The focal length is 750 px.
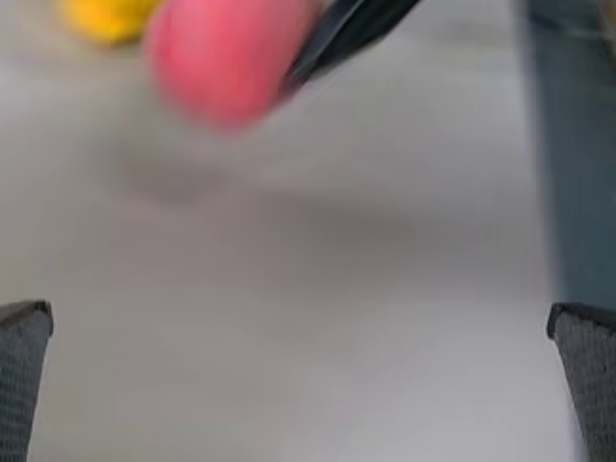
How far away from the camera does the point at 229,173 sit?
1.033ft

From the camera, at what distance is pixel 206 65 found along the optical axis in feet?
0.793

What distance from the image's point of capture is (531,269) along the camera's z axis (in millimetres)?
310

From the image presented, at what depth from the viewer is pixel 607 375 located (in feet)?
0.298

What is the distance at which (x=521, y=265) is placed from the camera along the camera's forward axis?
31.0 cm

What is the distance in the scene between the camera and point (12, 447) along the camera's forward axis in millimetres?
83

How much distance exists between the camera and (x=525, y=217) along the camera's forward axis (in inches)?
13.11

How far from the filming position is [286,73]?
25.3 cm

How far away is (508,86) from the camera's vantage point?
1.315 feet
